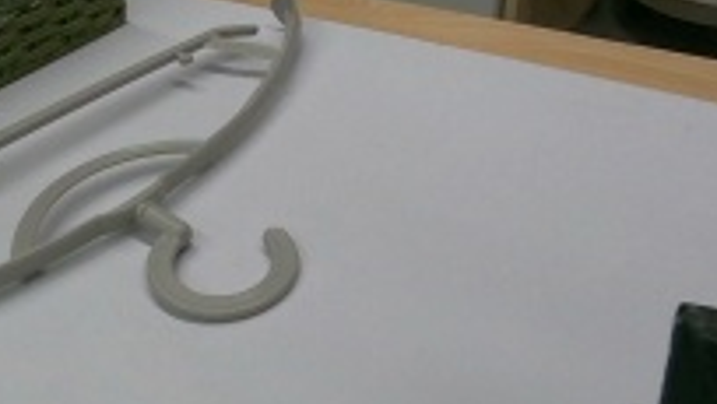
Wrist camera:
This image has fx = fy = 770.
How far into the scene is the spot at pixel <318, 240>, counting from the camera? It's roughly 340 millimeters from the lens.
Which is the far one, the spot at pixel <100, 244> or the spot at pixel <532, 5>? The spot at pixel <532, 5> is further.
If you measured from the camera, would the spot at pixel <701, 289> or the spot at pixel <384, 15> be closer? The spot at pixel <701, 289> is closer to the camera.
Looking at this photo, is the spot at pixel <416, 1> farther from the camera than the spot at pixel <609, 79>? Write 1 for yes and 0 for no. 1
